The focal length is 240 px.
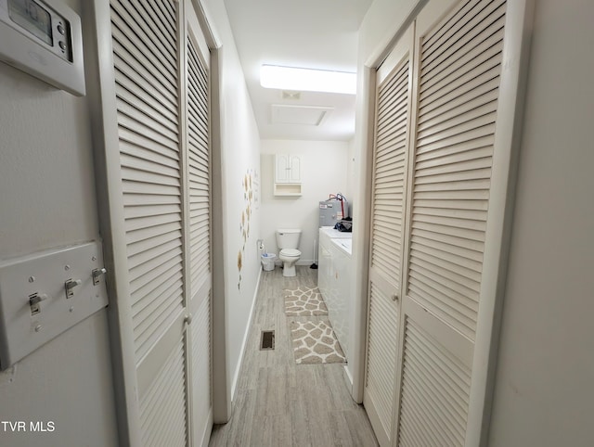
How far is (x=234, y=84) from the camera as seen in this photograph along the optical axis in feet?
5.55

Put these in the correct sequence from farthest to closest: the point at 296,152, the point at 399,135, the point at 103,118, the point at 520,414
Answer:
the point at 296,152, the point at 399,135, the point at 520,414, the point at 103,118

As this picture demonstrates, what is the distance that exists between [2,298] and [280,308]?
2.74m

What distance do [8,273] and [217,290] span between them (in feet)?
3.65

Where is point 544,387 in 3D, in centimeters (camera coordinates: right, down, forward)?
(52, 34, 50)

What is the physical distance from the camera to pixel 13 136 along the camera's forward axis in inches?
11.9

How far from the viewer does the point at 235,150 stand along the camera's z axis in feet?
5.78

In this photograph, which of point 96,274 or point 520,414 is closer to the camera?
point 96,274

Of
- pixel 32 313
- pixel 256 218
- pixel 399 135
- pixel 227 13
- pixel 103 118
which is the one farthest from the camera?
pixel 256 218

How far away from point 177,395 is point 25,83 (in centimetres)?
98

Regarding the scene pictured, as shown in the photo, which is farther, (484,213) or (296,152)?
(296,152)

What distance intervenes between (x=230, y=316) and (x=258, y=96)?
2.17 meters

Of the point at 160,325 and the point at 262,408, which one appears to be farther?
the point at 262,408

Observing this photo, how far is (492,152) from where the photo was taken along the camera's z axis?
0.63 m

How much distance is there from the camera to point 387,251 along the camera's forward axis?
1.27m

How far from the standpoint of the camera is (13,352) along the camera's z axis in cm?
28

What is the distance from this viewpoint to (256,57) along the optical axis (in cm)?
190

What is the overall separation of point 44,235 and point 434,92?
115 cm

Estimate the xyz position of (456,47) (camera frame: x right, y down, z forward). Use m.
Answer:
(0.52, -0.57, 0.78)

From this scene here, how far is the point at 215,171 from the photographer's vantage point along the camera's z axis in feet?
4.24

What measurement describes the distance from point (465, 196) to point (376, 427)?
1.40 meters

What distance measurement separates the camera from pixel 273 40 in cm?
168

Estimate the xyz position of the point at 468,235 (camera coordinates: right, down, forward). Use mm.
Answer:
(519, 35, 723)
